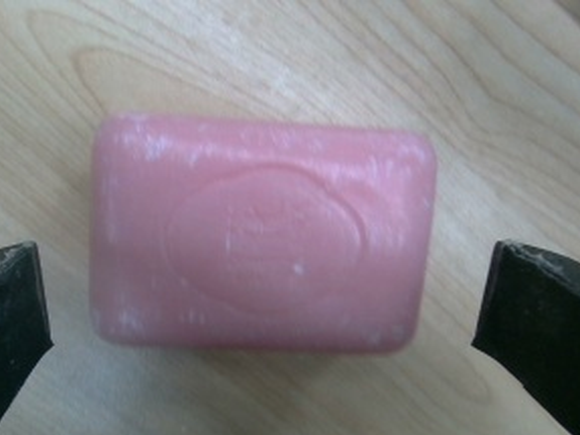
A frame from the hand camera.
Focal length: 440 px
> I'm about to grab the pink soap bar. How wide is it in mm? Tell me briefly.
Looks like 49 millimetres.
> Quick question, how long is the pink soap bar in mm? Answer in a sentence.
It's 74 millimetres long.
